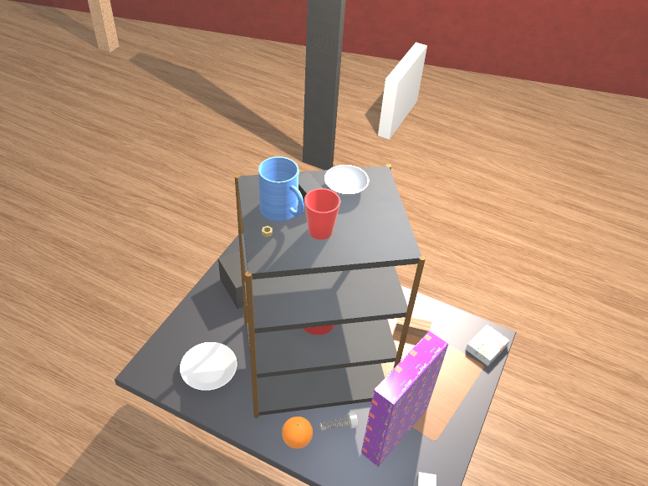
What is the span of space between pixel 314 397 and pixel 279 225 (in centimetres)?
53.1

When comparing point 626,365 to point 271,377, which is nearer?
point 271,377

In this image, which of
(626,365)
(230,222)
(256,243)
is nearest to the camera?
(256,243)

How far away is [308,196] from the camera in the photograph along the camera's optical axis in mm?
1221

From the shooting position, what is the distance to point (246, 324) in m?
1.749

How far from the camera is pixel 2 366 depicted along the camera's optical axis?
7.749ft

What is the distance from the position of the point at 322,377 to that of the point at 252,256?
1.782 feet

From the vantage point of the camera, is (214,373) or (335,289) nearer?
(335,289)

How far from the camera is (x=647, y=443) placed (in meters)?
2.274

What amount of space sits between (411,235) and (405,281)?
1493mm

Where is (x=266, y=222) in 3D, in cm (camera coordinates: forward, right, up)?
(127.7, -11.5, 4.0)

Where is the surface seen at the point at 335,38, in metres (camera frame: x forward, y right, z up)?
(2.696, 0.050, 0.863)

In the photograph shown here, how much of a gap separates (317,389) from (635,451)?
1342 mm

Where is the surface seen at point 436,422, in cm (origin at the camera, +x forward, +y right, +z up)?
(157.9, 27.9, -44.5)

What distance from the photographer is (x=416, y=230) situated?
296.2 centimetres

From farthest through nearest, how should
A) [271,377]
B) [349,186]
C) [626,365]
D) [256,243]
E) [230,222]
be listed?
1. [230,222]
2. [626,365]
3. [271,377]
4. [349,186]
5. [256,243]

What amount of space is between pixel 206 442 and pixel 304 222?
122.4cm

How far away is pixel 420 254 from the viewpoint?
4.061 ft

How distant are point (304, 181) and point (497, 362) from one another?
781mm

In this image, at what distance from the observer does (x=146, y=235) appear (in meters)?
2.856

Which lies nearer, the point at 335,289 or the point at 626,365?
the point at 335,289

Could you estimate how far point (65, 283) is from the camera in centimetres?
264.7

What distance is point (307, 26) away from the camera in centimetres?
272.1
